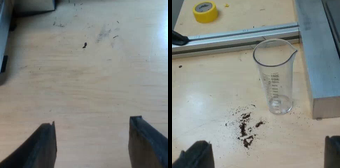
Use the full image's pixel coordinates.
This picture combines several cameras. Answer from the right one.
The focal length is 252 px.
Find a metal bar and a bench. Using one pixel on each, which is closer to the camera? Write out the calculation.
Metal bar: at (322, 69), depth ~ 38.4 cm
Bench: at (188, 111), depth ~ 43.6 cm
Depths: 38.4 < 43.6
Closer to the camera: metal bar
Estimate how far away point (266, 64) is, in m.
0.36
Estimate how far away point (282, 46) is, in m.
0.34
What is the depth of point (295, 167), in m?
0.35
